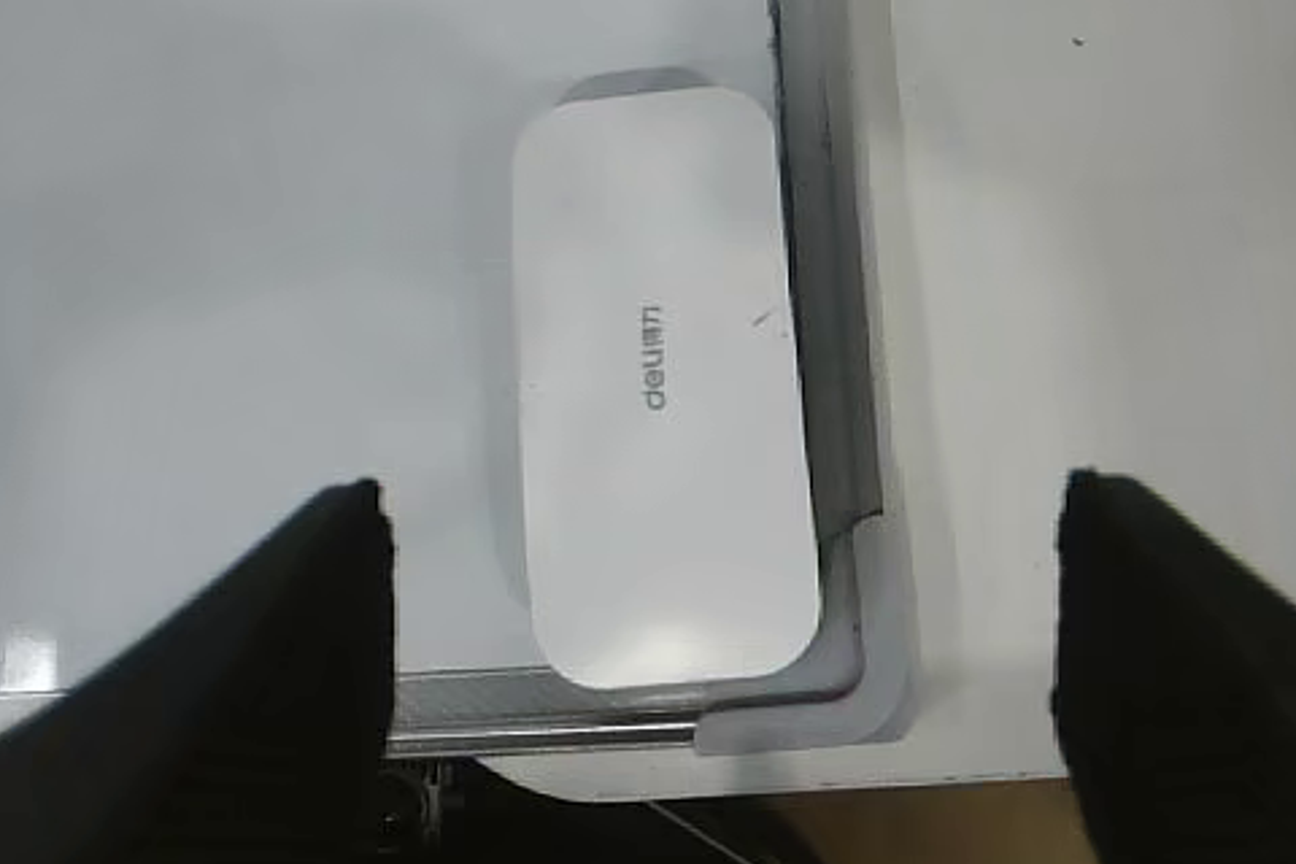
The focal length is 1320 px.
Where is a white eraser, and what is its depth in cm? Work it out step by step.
Position in the image: (673, 554)
Opposite edges: (626, 95), (684, 681)
Size in pixels = √((684 - 626)² + (681 - 95)²) = 589 px
Actual size ≈ 12.9 cm
Distance = focal length · actual size / size in pixels = 1320 · 12.9 / 589 = 28.9 cm
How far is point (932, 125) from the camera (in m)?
0.329
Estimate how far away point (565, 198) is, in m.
0.296
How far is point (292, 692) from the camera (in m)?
0.095
